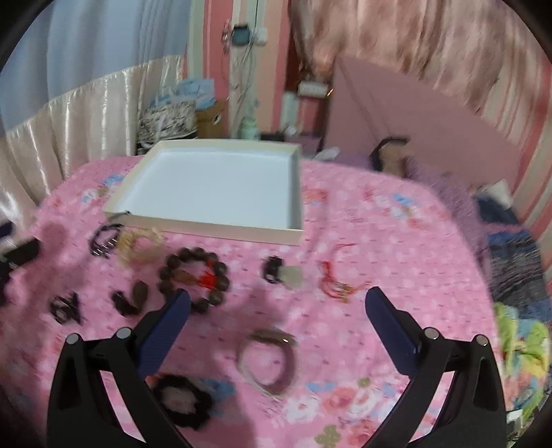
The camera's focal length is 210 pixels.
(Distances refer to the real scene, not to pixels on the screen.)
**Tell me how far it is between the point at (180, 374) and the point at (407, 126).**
Approximately 130.5 cm.

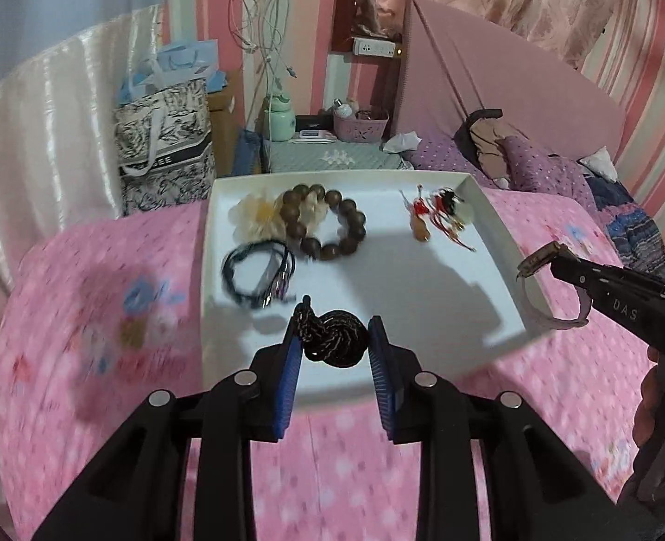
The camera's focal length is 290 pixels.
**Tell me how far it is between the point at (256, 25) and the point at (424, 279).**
Approximately 90.9 cm.

